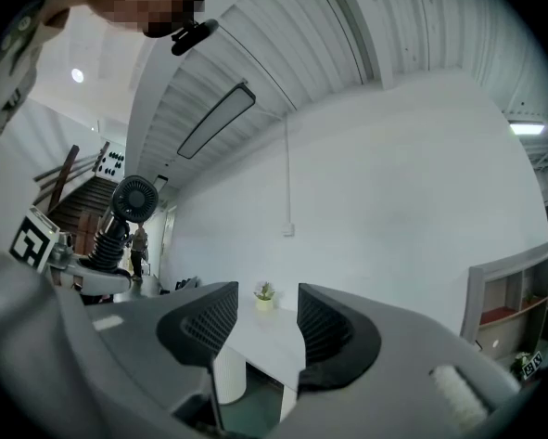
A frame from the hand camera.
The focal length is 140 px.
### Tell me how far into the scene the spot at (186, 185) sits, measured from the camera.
2753 millimetres

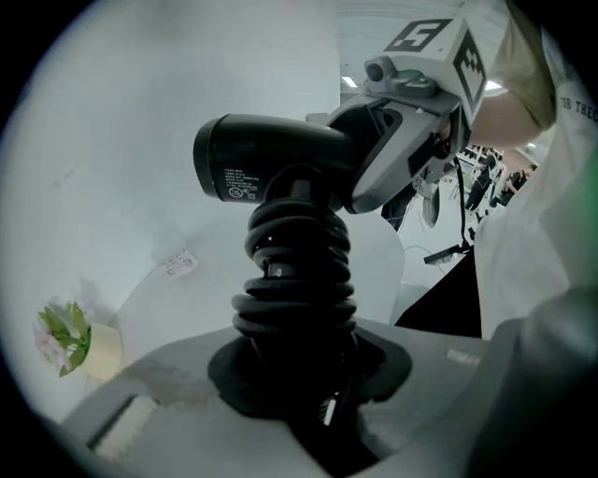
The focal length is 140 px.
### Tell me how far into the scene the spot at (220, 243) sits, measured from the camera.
338 millimetres

